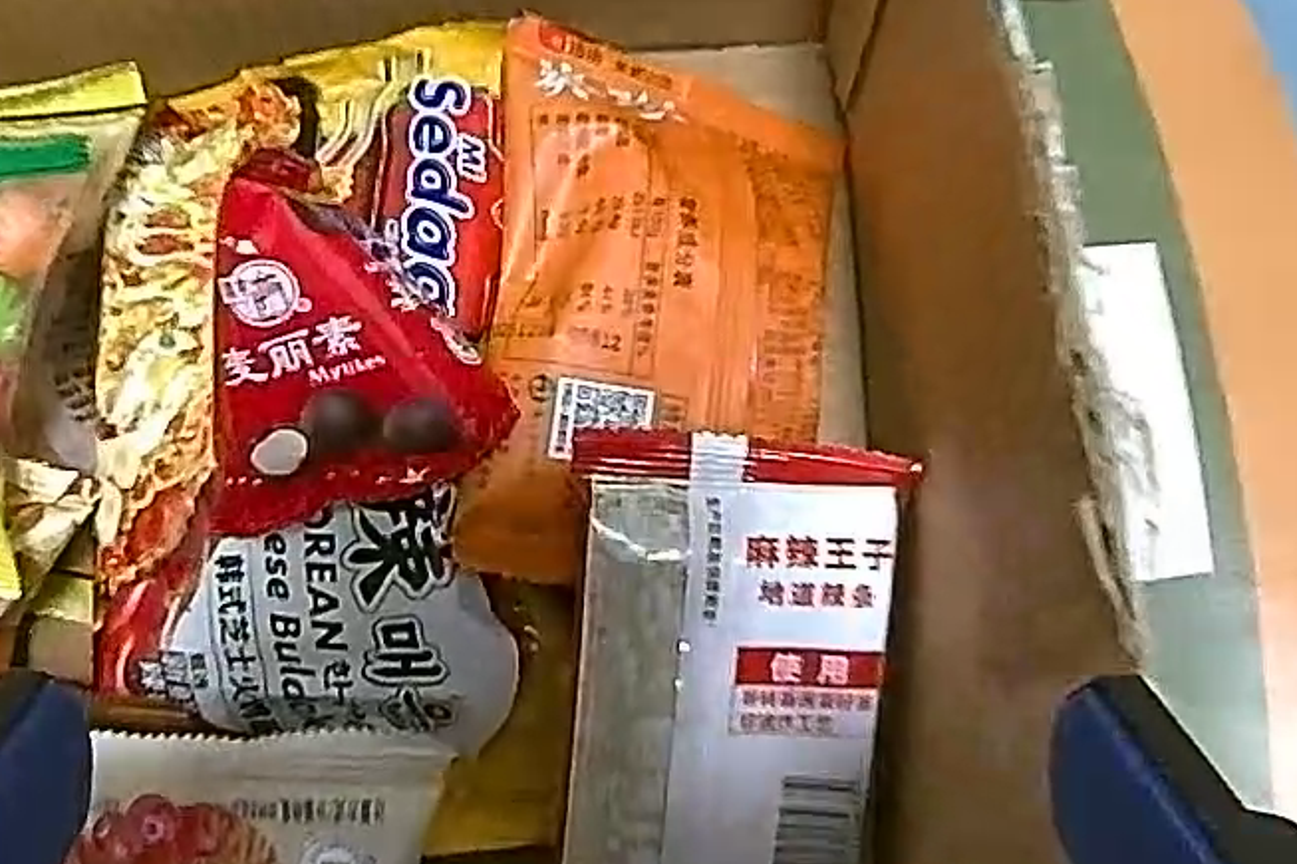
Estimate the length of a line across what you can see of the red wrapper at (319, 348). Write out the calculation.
Real size ≈ 4.4 cm
Opposite edges: (218, 344), (478, 355)
Apparent size = sqrt((478 - 218)^2 + (355 - 344)^2) = 260 px
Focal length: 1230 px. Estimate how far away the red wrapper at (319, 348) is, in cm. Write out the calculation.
Depth = focal length * real size / apparent size = 1230 * 4.4 / 260 = 20.8 cm
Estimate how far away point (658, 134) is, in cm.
24.2
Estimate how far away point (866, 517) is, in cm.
21.5
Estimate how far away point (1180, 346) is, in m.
0.249
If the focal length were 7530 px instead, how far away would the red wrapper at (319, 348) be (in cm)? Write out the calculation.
Depth = focal length * real size / apparent size = 7530 * 4.4 / 260 = 127.4 cm
